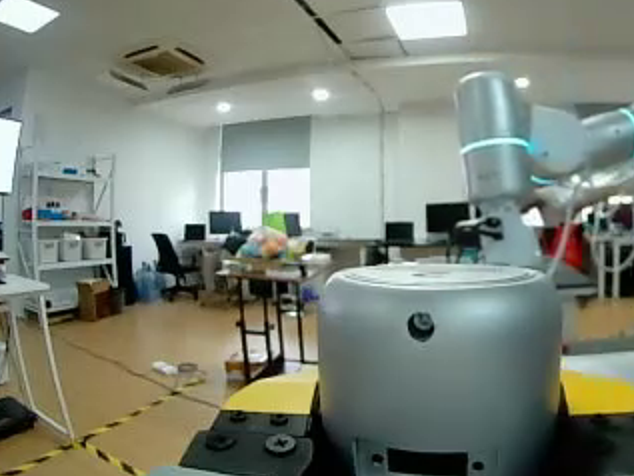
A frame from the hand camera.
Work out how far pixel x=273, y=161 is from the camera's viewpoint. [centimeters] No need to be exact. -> 550 centimetres
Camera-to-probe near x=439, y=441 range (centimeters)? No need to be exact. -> 7 centimetres
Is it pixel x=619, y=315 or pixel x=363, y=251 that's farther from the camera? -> Pixel x=363, y=251
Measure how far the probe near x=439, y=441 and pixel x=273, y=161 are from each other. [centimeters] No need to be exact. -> 556 centimetres
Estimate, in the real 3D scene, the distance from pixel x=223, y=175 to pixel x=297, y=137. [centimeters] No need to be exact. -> 123 centimetres
